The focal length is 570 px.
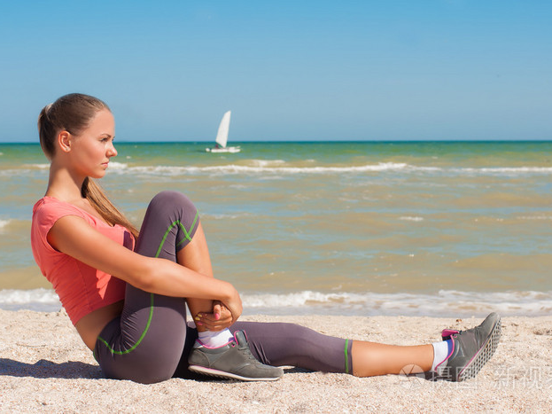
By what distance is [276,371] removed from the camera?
262 centimetres

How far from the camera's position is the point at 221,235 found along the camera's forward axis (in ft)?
24.2

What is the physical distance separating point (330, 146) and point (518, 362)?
5277 cm

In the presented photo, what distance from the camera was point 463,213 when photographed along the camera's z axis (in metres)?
9.39

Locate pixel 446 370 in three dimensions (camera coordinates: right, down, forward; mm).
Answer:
(782, 750, 2629)

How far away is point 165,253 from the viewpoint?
2304 mm

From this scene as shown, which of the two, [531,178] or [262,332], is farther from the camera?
[531,178]

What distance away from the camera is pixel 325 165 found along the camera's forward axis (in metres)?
27.6

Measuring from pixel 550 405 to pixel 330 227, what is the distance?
5.70m

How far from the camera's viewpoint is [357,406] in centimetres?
229

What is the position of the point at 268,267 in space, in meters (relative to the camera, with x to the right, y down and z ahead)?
(-0.08, 0.61, 5.83)

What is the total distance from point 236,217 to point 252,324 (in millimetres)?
6119

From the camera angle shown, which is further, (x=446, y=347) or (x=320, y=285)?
(x=320, y=285)

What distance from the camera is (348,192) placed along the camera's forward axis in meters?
13.0

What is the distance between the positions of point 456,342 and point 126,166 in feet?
83.7

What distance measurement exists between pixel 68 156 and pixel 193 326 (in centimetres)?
93

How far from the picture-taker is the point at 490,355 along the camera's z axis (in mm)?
2706

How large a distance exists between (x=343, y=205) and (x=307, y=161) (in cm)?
1973

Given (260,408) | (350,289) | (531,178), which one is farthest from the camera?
(531,178)

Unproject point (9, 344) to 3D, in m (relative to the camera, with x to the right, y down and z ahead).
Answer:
(-1.56, 0.81, 3.39)

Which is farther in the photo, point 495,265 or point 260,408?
point 495,265

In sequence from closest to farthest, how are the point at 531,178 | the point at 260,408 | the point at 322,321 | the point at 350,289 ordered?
the point at 260,408 < the point at 322,321 < the point at 350,289 < the point at 531,178

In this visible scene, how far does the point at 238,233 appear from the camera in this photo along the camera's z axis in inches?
295
